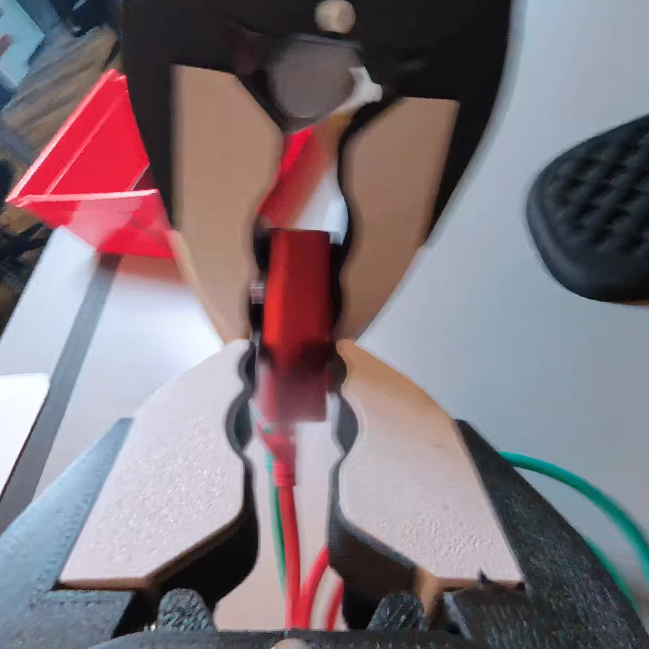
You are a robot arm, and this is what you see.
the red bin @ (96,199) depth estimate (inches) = 15.1
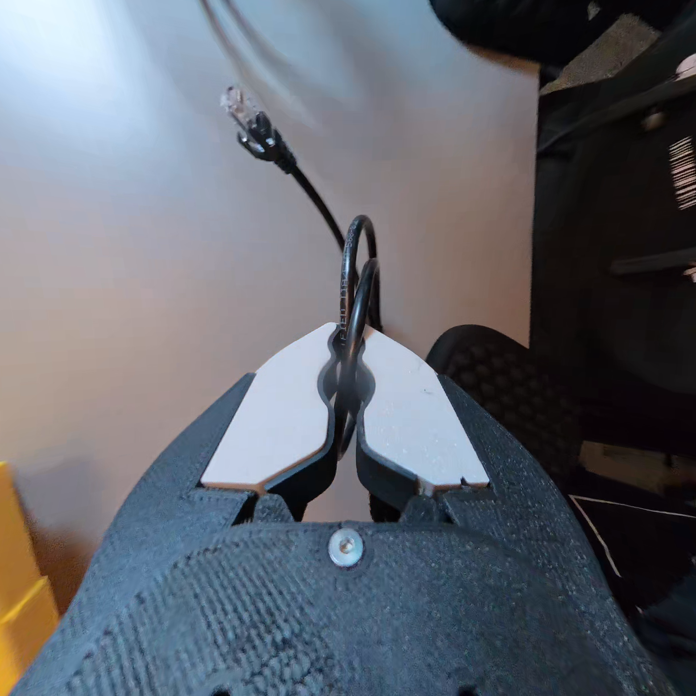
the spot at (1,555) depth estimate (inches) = 5.2
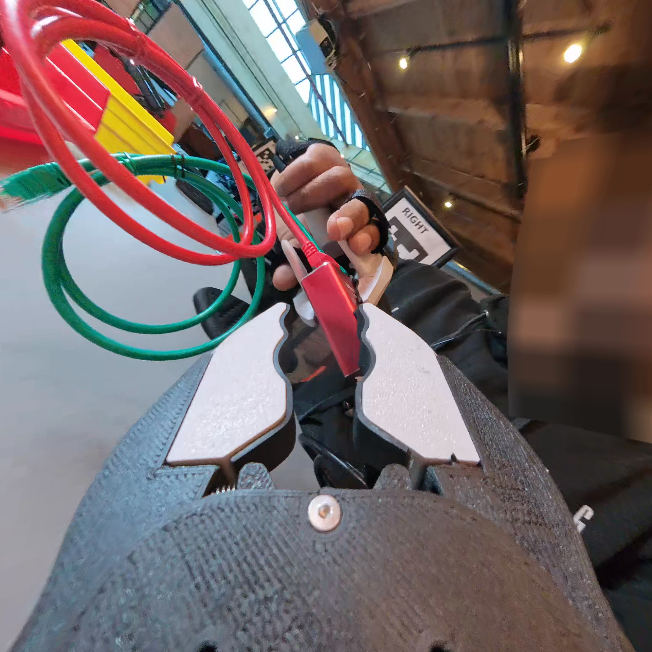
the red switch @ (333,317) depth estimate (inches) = 5.9
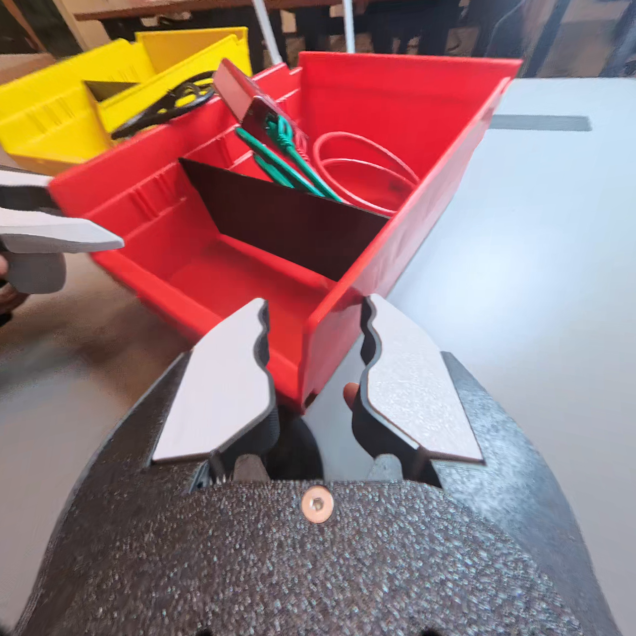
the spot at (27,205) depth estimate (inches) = 7.5
